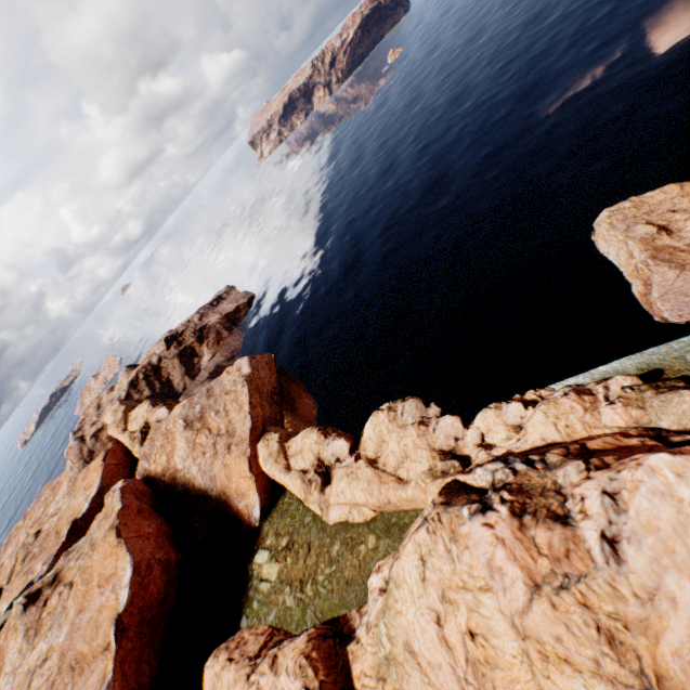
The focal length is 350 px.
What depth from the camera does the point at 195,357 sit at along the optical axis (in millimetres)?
78968

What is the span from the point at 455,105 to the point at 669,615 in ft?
267

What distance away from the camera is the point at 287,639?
2463 cm

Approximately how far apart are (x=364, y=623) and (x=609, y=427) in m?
19.6

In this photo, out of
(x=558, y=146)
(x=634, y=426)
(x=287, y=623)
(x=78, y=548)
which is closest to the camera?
(x=634, y=426)

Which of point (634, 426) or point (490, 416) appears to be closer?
point (634, 426)

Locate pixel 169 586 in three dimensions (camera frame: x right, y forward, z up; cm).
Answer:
(-1840, 3631, -2528)

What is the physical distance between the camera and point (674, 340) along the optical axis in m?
24.6

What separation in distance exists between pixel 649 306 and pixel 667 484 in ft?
56.3

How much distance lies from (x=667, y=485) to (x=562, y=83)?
2311 inches

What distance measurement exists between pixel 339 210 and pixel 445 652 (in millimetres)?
77001

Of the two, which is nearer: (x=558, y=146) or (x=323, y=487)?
(x=323, y=487)

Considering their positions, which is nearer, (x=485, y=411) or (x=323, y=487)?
(x=485, y=411)

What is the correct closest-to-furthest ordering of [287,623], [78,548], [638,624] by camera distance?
[638,624], [287,623], [78,548]

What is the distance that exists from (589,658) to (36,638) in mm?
56230

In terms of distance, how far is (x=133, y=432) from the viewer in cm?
6374

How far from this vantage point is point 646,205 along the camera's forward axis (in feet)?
99.1

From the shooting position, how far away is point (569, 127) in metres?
44.0

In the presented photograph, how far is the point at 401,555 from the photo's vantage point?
2019 centimetres

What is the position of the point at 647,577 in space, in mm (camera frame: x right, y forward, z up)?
(12477, 14299, -9612)

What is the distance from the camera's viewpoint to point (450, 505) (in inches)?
769

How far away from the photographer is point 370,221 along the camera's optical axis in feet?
215

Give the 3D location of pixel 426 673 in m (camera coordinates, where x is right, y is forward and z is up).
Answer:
(3.98, 17.00, -16.10)
